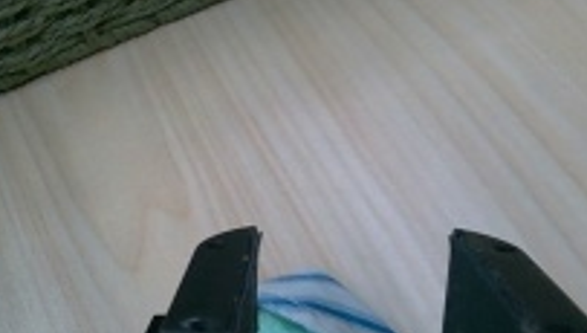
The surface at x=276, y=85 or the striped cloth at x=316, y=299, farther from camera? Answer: surface at x=276, y=85
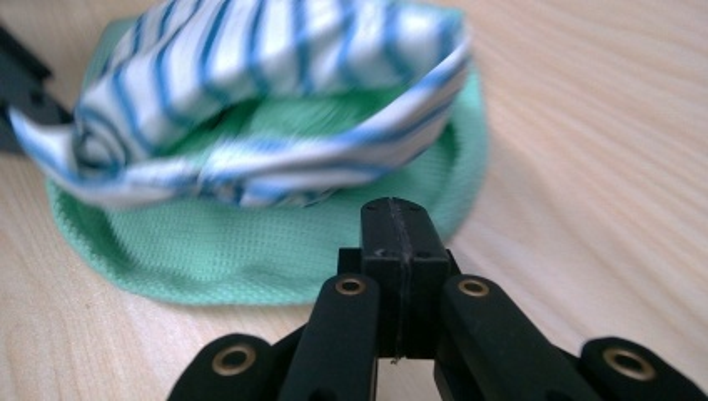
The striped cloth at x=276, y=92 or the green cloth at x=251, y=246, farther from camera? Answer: green cloth
